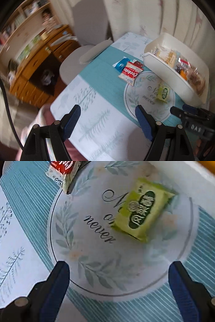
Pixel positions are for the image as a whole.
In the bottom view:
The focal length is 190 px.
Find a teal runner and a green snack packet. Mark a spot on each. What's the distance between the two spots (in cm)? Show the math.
Teal runner: at (159, 321), depth: about 17.0 cm
Green snack packet: at (143, 209), depth: about 19.9 cm
Gap in the image plane: about 11.6 cm
Depth gap = 19.9 - 17.0 = 2.9 cm
Total distance = sqrt(gap in the image plane^2 + depth gap^2) = sqrt(11.6^2 + 2.9^2) = 12.0 cm
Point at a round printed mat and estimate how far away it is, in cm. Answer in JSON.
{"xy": [87, 249], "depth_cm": 22.9}
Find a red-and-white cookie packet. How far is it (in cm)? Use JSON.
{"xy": [68, 163], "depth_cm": 25.8}
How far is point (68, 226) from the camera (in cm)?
25.2
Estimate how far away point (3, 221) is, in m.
0.32
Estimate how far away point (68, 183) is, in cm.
26.4
